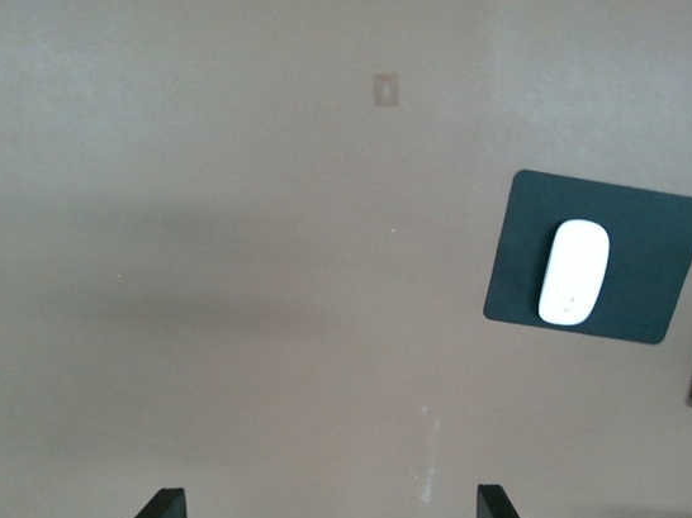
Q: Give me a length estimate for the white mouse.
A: I make the white mouse about 11.1 centimetres.
